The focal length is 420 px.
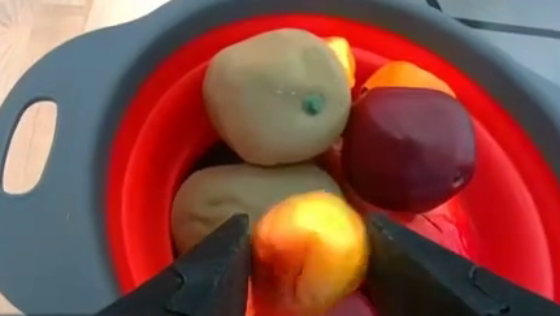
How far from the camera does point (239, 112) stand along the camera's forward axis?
142 millimetres

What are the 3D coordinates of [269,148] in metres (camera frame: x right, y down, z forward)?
(-0.004, -0.003, 0.142)

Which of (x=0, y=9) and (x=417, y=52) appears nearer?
(x=417, y=52)

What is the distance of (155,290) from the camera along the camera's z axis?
0.211 feet

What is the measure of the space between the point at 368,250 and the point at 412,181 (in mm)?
51

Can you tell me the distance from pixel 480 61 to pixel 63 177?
0.181 metres

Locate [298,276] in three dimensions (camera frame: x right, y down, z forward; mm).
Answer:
(4, 26, 91)

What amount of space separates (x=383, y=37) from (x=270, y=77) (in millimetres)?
94

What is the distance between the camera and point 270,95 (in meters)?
0.136

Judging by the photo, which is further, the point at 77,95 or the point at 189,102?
the point at 189,102

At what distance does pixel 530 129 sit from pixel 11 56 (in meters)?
0.429

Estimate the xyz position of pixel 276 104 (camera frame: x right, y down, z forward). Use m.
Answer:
(-0.001, -0.017, 0.136)

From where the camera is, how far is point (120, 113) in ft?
0.443

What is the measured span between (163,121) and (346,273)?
102 mm

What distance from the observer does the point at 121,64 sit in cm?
13.9

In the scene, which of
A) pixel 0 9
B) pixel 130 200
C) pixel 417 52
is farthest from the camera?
pixel 0 9

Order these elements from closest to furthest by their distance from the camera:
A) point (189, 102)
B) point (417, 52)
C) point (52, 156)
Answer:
1. point (52, 156)
2. point (189, 102)
3. point (417, 52)

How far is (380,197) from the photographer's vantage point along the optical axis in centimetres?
15.0

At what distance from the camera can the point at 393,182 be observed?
0.469 ft

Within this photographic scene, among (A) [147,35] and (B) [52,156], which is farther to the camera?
(A) [147,35]

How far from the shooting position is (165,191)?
0.535 ft

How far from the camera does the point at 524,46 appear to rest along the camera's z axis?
235.6 centimetres

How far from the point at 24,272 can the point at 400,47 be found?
0.596 ft
